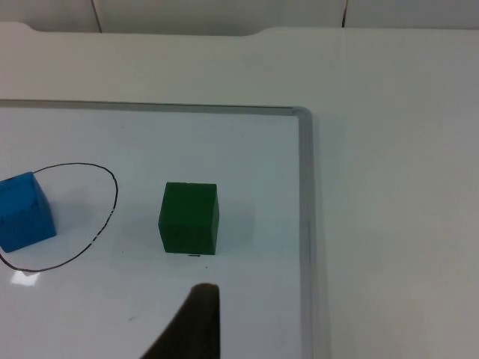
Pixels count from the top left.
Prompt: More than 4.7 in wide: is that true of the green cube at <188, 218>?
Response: No.

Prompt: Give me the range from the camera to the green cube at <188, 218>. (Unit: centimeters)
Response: 39.8 cm.

